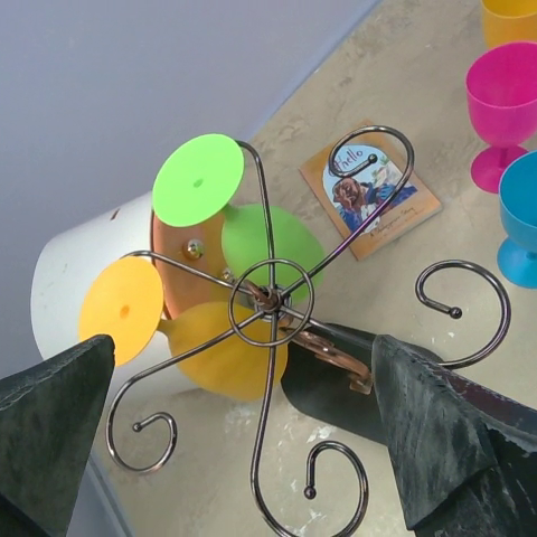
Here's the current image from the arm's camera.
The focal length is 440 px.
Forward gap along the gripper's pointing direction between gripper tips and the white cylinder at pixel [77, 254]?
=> Around 0.244 metres to go.
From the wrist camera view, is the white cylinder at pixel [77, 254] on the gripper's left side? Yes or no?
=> yes
